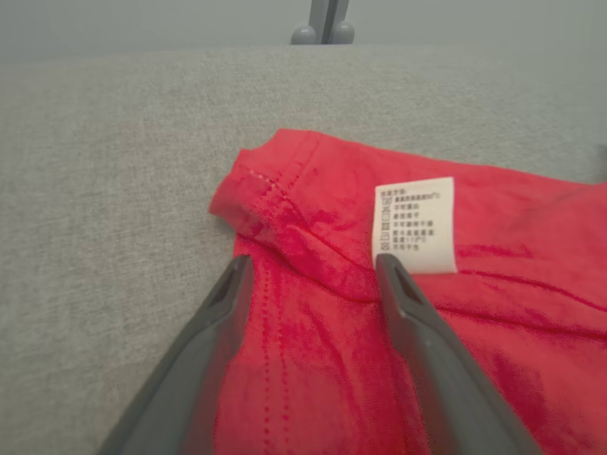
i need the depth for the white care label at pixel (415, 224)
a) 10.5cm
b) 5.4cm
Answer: a) 10.5cm
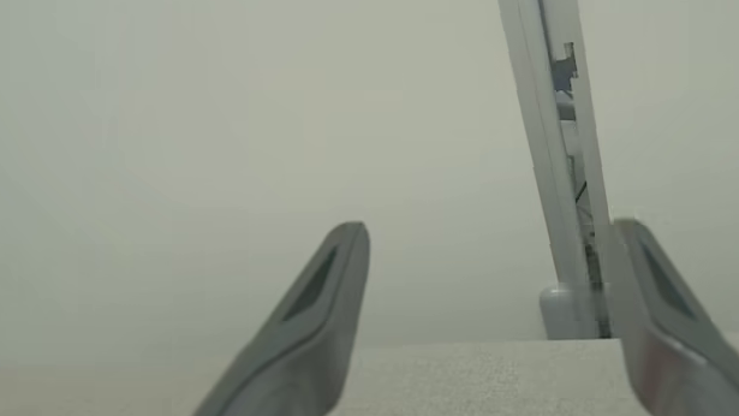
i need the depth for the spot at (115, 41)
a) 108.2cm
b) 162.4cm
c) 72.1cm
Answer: c) 72.1cm
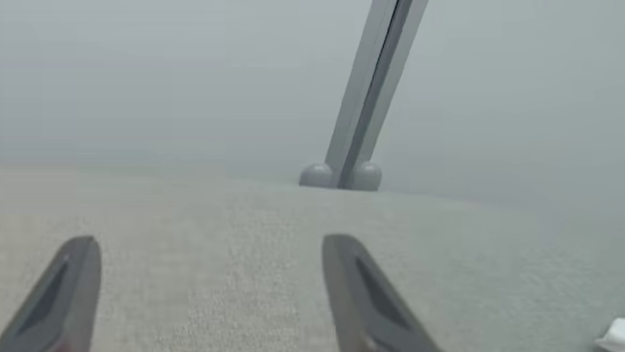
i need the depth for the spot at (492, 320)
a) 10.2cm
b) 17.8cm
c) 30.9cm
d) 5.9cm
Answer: c) 30.9cm
